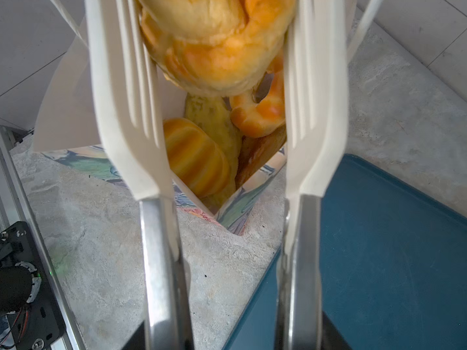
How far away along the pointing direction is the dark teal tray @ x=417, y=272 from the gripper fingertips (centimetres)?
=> 15.3 cm more.
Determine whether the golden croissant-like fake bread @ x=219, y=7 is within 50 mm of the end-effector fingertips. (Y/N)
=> N.
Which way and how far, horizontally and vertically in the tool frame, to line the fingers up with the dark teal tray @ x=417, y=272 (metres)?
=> The gripper should go 0.267 m to the right and 0.171 m down.
